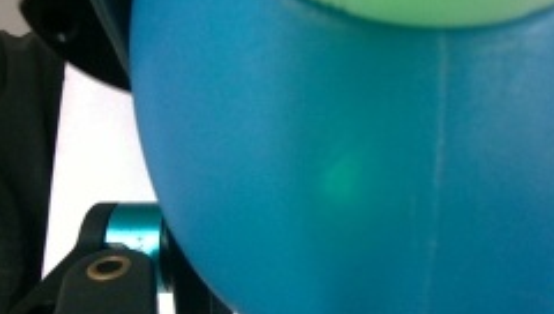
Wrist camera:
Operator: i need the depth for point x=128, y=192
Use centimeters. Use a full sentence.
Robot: Point x=128, y=192 is at a depth of 32.8 centimeters.
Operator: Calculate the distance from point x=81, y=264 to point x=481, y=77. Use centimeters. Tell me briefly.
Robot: Straight-line distance, point x=81, y=264 to point x=481, y=77: 6.2 centimeters.
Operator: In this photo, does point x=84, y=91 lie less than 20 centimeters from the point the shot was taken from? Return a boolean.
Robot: False
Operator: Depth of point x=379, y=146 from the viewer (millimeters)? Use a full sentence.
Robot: In camera coordinates, point x=379, y=146 has a depth of 53 millimeters.
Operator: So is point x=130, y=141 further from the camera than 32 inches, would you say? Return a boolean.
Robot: False
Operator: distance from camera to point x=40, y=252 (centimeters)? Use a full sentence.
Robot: The camera sees point x=40, y=252 at a depth of 32.8 centimeters.
